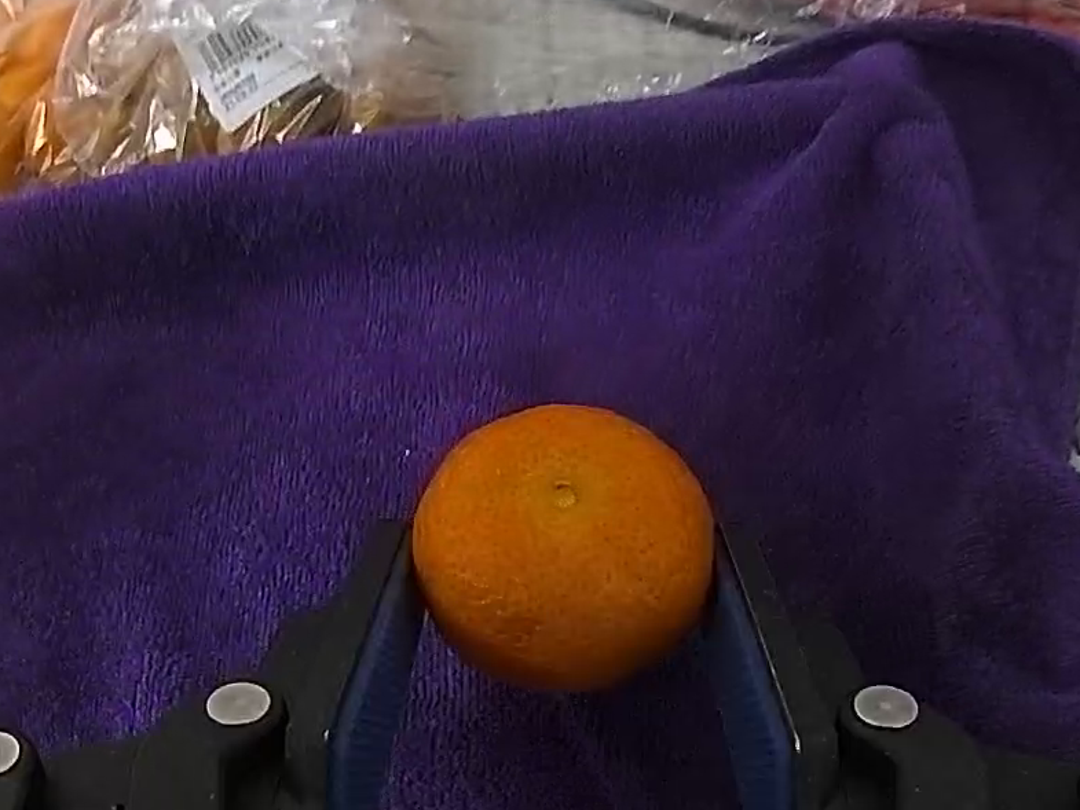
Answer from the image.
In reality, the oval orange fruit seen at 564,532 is 38 millimetres wide.
